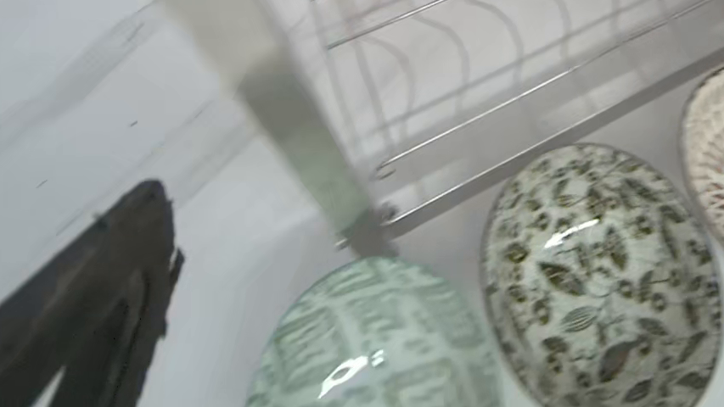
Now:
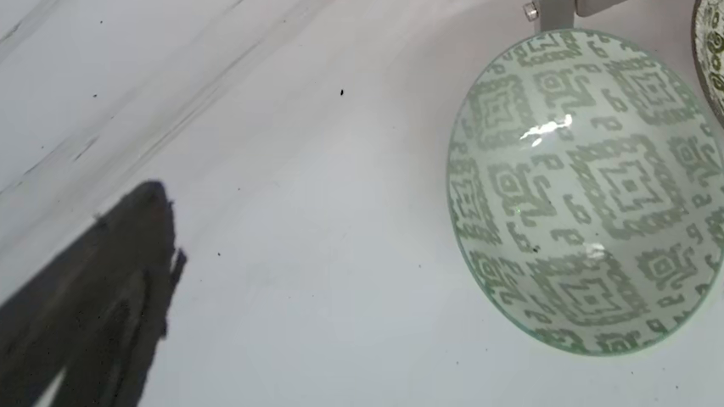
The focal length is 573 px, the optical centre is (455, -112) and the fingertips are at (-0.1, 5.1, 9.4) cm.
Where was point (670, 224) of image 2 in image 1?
out of view
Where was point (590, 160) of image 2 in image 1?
[401, 389]
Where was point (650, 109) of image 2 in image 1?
[452, 332]
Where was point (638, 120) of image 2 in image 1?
[444, 343]
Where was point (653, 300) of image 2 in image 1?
out of view
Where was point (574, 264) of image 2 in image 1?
out of view
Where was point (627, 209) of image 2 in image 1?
out of view
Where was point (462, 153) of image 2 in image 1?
[262, 404]
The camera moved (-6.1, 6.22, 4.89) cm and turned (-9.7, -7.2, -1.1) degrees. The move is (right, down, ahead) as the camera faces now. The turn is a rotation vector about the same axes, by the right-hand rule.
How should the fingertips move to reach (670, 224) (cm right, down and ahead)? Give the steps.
Match in image 1: out of view, so can't triangulate
Depth by eye ≈ 26.1 cm
Right of the camera ≈ 9.8 cm
Down from the camera ≈ 14.3 cm
From the fingertips = (right, down, depth) - fingertips = (9.8, 14.3, 26.1) - (-0.1, 5.1, 9.4) = (9.9, 9.2, 16.7) cm
Between the fingers? no
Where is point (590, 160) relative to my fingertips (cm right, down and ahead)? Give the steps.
Match in image 1: (401, 389)
Lens distortion: small
With the camera's turn undone = (401, 389) rotated by (9.7, 7.2, 1.1) degrees = (468, 237)
Shift in x = 468 - 590 = -122 px
Pixels from centre = 468 - 455 = 13 px
Depth = (focal length * move right - pixels from centre * move ahead) / shift = (573 * (-6.1) - 13 * 4.89) / (-122) = (-3495.3 - 63.57) / (-122) = -3558.87 / (-122) = 29.2 cm
Right of the camera ≈ 6.9 cm
Down from the camera ≈ 13.0 cm
From the fingertips = (right, down, depth) - fingertips = (6.9, 13.0, 29.2) - (-0.1, 5.1, 9.4) = (7.0, 7.9, 19.8) cm
Between the fingers? no
